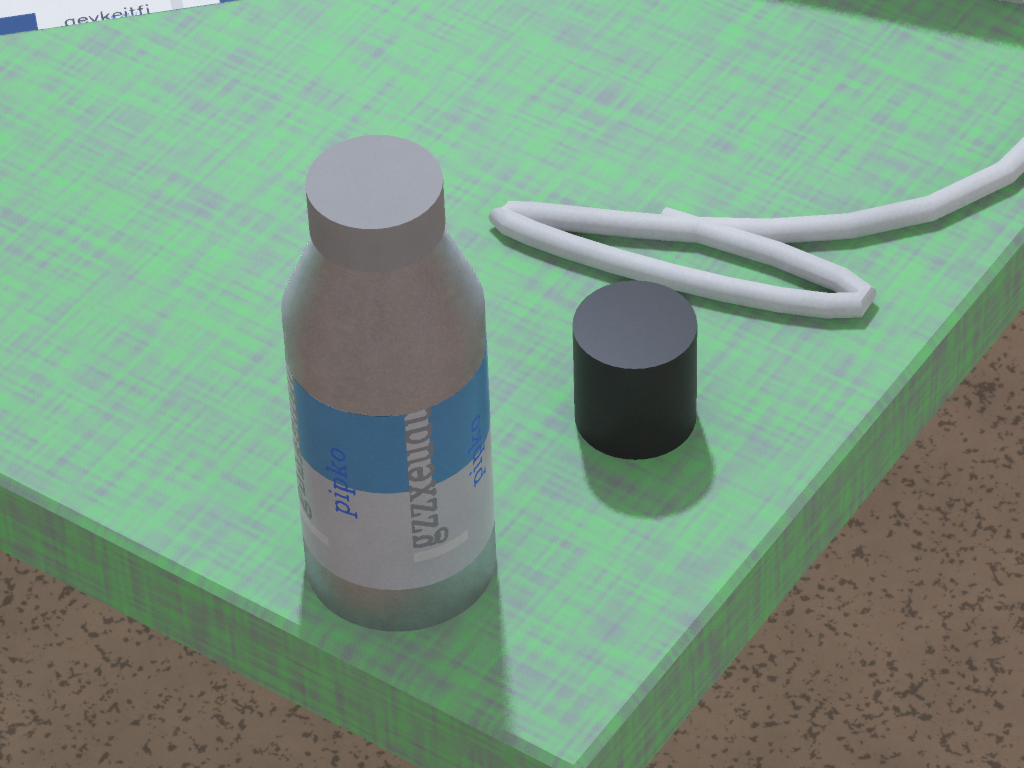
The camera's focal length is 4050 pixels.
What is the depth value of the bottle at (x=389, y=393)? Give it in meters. It's roughly 0.895 metres from the lens.
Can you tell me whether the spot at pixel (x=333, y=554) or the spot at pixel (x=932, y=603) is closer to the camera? The spot at pixel (x=333, y=554) is in front.
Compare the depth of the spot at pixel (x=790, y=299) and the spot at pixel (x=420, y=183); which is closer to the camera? It looks like the spot at pixel (x=420, y=183) is nearer.
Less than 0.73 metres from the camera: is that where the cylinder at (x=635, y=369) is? no
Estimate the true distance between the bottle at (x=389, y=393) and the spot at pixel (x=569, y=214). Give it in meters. About 0.159 metres apart.
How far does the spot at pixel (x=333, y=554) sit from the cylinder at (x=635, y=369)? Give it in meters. It's about 0.087 metres.
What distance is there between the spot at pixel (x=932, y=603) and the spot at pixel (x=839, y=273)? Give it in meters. My estimate is 0.817 metres.
